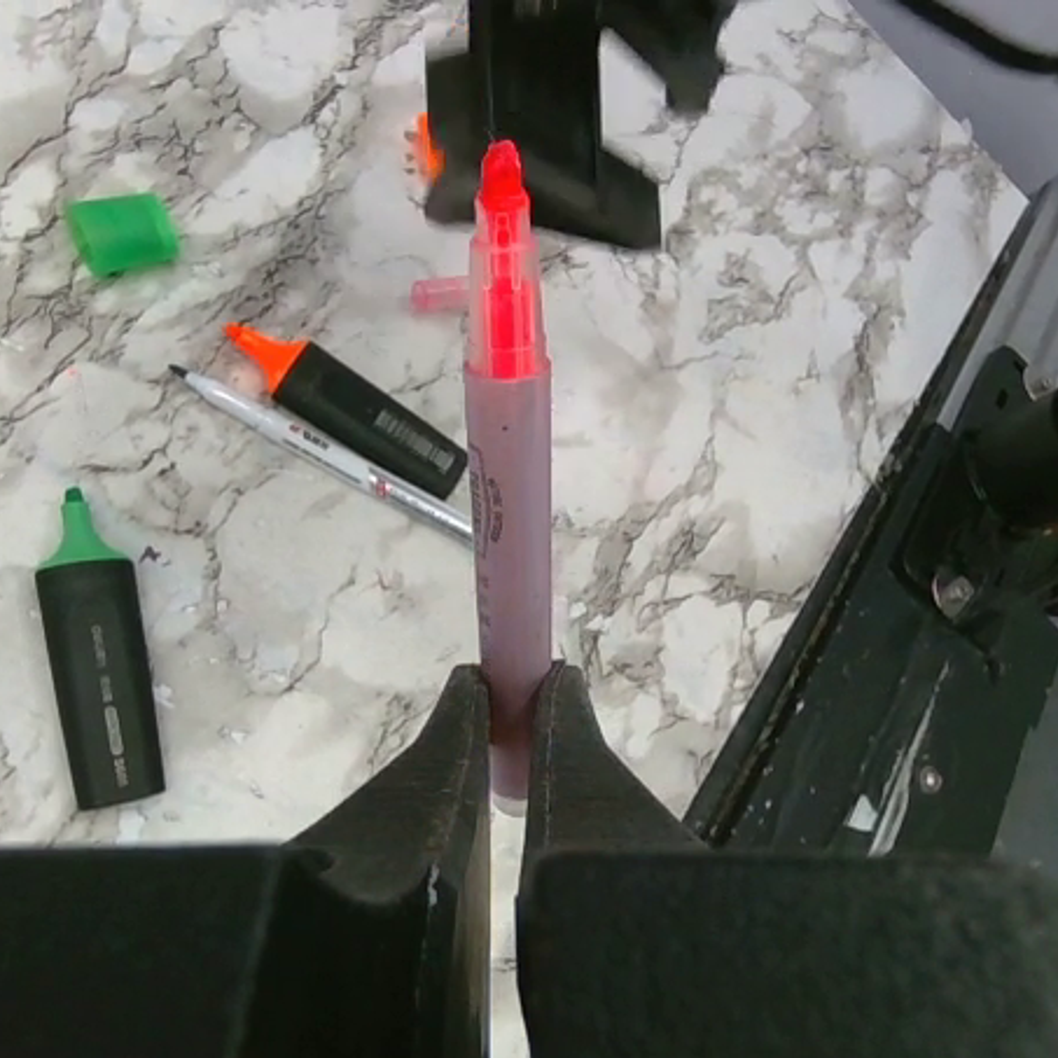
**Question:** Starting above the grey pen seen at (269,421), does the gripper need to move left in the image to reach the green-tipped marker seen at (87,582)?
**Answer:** yes

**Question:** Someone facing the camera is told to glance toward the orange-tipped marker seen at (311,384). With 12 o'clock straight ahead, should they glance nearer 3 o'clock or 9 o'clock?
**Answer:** 3 o'clock

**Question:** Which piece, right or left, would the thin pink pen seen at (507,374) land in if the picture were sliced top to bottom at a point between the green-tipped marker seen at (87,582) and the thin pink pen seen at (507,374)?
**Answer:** right

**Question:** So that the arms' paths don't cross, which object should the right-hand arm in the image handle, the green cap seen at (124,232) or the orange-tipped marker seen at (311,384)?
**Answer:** the orange-tipped marker

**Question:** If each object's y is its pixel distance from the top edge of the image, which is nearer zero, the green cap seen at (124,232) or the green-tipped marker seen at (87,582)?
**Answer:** the green cap

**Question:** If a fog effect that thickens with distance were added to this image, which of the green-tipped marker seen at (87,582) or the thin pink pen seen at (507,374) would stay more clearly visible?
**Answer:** the thin pink pen

